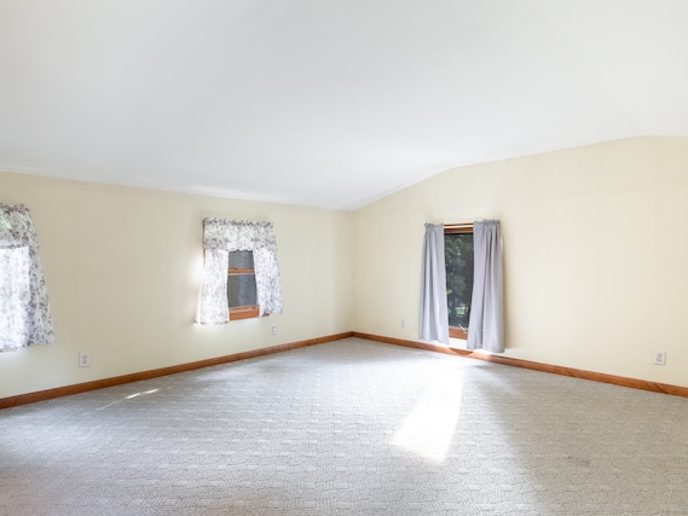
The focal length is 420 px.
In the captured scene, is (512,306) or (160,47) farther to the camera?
(512,306)

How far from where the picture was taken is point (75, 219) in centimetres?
381

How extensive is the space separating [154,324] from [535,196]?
4.31 meters

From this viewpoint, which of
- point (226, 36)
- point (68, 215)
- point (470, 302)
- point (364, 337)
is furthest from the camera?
point (364, 337)

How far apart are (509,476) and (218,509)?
64.3 inches

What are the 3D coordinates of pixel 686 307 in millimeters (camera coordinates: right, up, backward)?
(3081, -446, -3820)

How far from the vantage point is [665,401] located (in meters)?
3.69

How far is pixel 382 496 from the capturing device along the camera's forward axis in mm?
2251

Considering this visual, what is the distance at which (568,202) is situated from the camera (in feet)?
14.6

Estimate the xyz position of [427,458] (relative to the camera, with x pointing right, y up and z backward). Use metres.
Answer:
(0.53, -1.27, -2.67)

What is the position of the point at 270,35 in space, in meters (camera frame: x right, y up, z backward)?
(-0.38, 1.16, -2.20)

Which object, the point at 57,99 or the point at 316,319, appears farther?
the point at 316,319

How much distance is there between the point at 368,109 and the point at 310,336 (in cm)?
366

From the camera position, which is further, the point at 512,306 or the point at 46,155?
the point at 512,306

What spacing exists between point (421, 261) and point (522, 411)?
2.59 metres

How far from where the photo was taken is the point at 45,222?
3.63 metres

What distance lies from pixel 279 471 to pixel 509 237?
364 centimetres

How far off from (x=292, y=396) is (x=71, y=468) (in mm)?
1742

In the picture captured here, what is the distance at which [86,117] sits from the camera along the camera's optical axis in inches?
110

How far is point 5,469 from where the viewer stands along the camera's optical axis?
249cm

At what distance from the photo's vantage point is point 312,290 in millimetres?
6018

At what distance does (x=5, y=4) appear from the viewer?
1.77 m

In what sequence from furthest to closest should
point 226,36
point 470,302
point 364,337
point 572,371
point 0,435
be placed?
point 364,337 → point 470,302 → point 572,371 → point 0,435 → point 226,36
